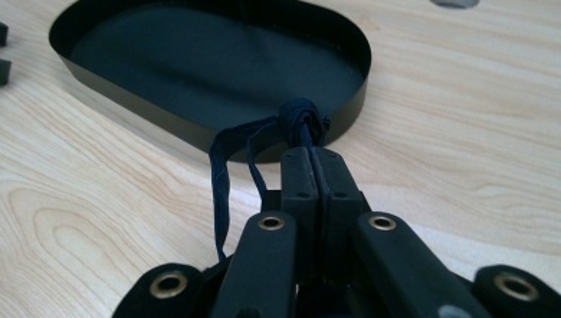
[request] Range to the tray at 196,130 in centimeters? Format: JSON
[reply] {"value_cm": 19.3}
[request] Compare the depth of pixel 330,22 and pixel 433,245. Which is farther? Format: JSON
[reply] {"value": "pixel 330,22"}
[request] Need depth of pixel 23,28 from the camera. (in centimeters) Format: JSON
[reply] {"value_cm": 34.8}
